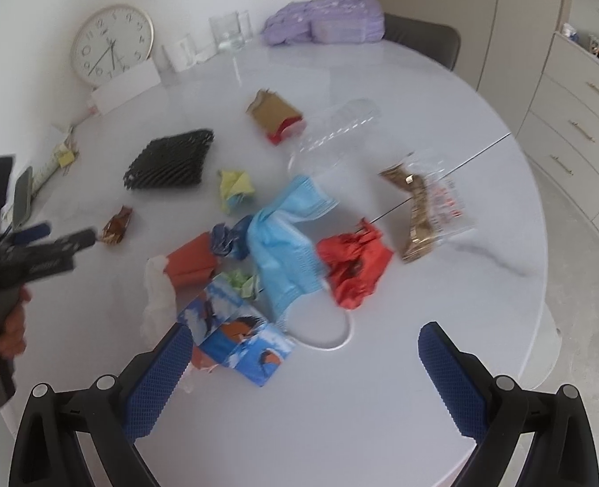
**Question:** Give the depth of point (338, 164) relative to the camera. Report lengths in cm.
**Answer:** The camera is 33.1 cm from point (338, 164).

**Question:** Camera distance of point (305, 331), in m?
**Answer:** About 0.229 m.

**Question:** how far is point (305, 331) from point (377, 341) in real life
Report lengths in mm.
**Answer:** About 63 mm apart.

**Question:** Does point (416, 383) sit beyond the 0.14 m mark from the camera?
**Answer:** yes

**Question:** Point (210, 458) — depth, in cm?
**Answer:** About 17.1 cm from the camera.

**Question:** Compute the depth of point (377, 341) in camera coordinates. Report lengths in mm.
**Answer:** It's roughly 218 mm from the lens.

